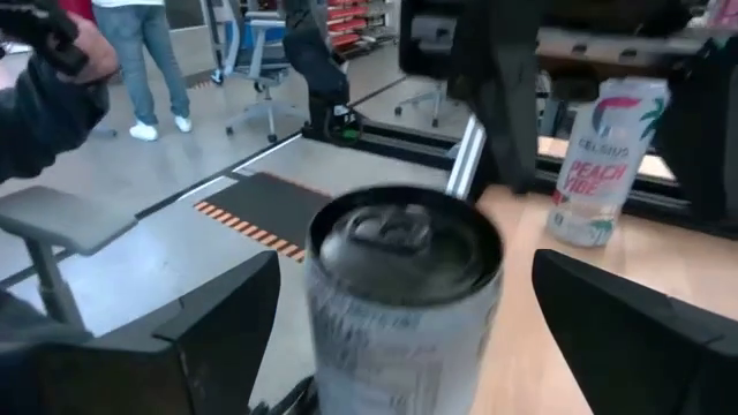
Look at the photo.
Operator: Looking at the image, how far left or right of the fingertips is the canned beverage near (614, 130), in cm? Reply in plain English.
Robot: Laterally, the canned beverage near (614, 130) lies away from the gripper tips by 18.0 centimetres right.
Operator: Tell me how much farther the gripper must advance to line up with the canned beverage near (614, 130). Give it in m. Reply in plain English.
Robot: The canned beverage near (614, 130) lies ahead of the gripper tips, along the gripper axis, by 0.195 metres.
